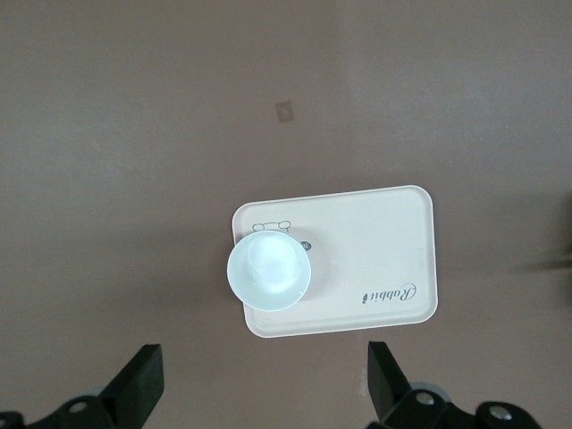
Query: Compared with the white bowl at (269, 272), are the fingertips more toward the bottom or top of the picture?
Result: bottom
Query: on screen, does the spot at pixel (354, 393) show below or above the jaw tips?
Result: below
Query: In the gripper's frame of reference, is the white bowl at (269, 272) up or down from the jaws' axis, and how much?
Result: down: 5.2 centimeters
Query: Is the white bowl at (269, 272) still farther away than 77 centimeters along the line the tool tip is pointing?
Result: no
